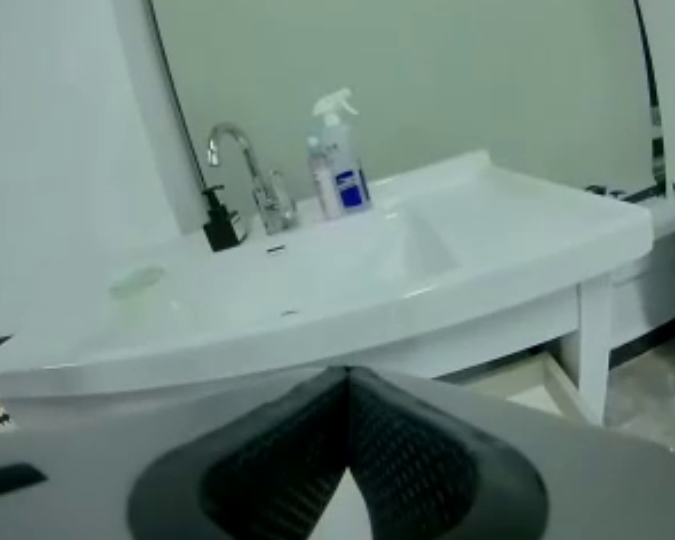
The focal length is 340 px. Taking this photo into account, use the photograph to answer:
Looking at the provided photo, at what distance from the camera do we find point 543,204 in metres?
0.43

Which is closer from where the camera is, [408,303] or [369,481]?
[369,481]

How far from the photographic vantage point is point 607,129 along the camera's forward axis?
0.89m

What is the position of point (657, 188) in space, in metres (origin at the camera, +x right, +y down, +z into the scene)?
(1.175, -0.244, 0.952)

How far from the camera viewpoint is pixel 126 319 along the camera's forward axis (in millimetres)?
635

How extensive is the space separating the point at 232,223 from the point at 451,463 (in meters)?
0.72

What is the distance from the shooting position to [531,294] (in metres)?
0.32

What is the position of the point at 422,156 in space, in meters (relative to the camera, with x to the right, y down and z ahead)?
(0.245, -0.322, 0.937)

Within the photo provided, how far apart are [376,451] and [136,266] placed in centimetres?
87.2

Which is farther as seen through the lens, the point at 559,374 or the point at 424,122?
the point at 424,122

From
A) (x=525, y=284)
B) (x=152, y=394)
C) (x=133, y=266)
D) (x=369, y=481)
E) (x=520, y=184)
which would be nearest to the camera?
(x=369, y=481)

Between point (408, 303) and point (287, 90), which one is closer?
point (408, 303)

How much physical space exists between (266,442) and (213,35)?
1.04 m

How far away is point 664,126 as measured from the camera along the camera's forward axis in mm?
818

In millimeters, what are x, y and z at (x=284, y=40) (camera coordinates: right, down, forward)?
(-153, -617, 801)

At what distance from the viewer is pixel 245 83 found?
85.2cm

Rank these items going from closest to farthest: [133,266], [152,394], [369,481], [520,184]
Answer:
1. [369,481]
2. [152,394]
3. [520,184]
4. [133,266]

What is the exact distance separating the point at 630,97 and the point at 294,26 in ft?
3.69

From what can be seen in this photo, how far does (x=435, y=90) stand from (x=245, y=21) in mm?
573

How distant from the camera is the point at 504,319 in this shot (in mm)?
375

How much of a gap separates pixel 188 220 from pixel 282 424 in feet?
2.94

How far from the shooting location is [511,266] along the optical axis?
0.31 metres

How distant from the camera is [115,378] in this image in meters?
0.38
